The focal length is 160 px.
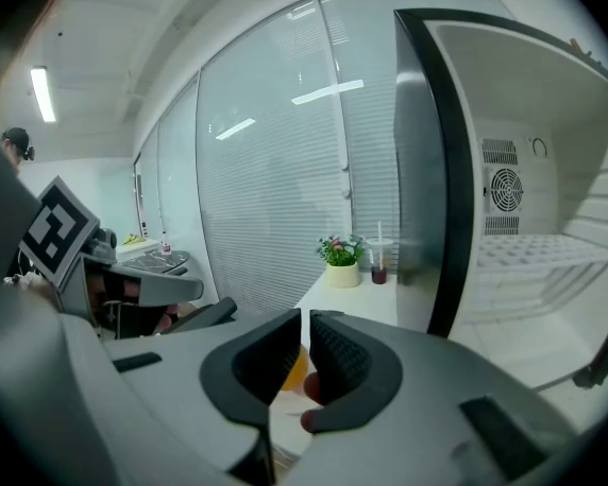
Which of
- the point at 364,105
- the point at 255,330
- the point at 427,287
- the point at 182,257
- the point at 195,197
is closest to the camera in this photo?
the point at 255,330

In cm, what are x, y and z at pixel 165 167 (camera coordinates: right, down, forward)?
(-153.0, -80.4, 130.2)

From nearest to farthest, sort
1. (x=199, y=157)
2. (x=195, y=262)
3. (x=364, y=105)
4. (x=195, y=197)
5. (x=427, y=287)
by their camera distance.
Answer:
(x=427, y=287) < (x=364, y=105) < (x=199, y=157) < (x=195, y=197) < (x=195, y=262)

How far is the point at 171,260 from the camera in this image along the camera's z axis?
1.120m

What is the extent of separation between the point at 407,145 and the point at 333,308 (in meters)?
0.415

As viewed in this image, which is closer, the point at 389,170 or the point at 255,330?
the point at 255,330

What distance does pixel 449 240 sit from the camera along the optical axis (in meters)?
0.094

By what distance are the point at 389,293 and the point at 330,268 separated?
210 millimetres

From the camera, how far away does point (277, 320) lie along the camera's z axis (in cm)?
8.9

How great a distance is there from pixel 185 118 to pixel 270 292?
5.369 ft

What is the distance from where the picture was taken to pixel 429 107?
0.078 metres

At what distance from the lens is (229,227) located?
0.966 metres

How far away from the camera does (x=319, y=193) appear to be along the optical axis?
25.44 inches

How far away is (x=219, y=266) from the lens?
113.3cm

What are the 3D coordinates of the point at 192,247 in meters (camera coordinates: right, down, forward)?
(-1.002, 0.058, 1.277)

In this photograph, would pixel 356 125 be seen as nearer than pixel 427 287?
No

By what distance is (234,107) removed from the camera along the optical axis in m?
0.719

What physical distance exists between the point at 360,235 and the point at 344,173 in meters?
0.250

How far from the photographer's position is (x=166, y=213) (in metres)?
1.476

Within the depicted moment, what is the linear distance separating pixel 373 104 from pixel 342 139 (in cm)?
18.6

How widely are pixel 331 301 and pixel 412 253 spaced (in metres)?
0.312

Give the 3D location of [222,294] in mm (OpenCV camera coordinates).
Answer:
(-667, 434, 1217)

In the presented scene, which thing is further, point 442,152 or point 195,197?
point 195,197
